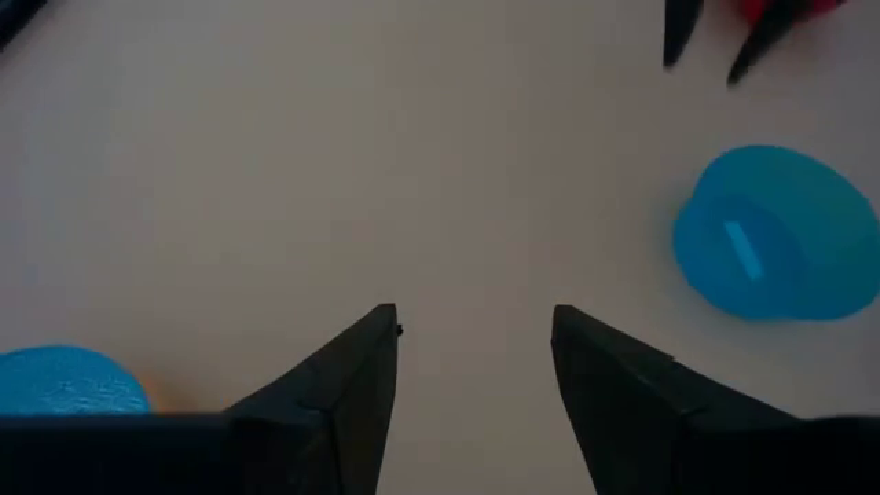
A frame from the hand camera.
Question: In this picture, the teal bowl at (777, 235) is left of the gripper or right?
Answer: right

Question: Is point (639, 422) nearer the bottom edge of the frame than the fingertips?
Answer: yes

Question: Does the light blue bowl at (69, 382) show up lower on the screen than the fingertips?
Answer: yes

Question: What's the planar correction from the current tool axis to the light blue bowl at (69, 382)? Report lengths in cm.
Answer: 19.7 cm left, then 8.1 cm down

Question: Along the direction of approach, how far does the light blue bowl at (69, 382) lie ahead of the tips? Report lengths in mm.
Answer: roughly 87 mm

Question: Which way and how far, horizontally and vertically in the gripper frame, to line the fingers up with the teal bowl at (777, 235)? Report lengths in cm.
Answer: 24.0 cm right, then 4.6 cm down

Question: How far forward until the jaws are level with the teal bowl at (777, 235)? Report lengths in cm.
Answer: roughly 22.0 cm

